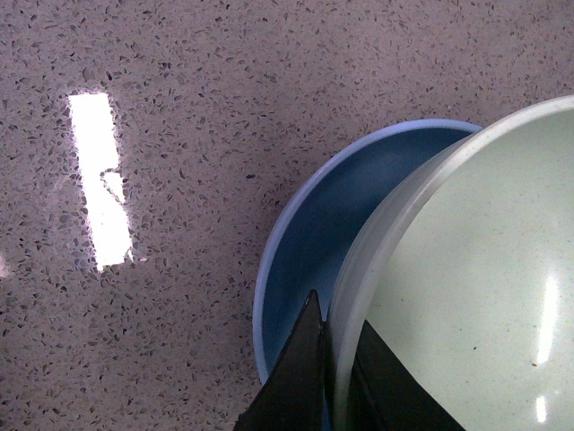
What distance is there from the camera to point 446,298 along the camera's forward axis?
130mm

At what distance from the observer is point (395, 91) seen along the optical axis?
175 millimetres

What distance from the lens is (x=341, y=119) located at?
6.60 inches

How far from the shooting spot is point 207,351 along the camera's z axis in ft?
0.51

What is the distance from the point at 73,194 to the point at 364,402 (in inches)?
5.23

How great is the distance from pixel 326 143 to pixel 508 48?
119 millimetres

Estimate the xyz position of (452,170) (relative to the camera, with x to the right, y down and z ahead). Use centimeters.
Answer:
(3.3, -1.0, 7.2)

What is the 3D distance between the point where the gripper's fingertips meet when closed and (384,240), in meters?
0.04

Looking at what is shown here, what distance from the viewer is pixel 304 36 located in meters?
0.16

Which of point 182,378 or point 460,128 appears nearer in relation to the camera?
point 460,128

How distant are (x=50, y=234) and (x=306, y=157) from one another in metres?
0.11

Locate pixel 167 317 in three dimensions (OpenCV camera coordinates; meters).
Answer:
(-0.051, 0.041, 0.151)

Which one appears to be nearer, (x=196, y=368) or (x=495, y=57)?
(x=196, y=368)

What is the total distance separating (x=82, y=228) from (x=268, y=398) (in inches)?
4.57

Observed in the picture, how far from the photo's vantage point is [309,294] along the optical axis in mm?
99

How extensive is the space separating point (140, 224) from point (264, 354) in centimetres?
7.4

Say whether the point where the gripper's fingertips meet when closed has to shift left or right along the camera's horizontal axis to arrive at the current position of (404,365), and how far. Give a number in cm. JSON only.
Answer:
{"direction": "right", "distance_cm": 3.4}

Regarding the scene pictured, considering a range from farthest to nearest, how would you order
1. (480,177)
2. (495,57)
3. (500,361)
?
(495,57)
(500,361)
(480,177)

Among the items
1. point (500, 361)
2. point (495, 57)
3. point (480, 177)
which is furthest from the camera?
point (495, 57)

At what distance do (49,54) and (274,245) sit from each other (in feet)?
0.38

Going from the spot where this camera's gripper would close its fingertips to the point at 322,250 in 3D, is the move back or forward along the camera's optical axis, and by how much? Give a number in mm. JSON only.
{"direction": "forward", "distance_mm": 52}

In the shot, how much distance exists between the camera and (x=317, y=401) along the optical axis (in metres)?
0.06

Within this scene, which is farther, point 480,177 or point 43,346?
point 43,346

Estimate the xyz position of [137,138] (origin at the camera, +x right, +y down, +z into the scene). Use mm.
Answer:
(-62, -34, 147)

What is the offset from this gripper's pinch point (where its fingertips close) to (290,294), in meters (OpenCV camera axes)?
(-0.007, 0.008, 0.043)

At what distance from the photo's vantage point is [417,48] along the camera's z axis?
177mm

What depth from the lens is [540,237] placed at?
0.430 ft
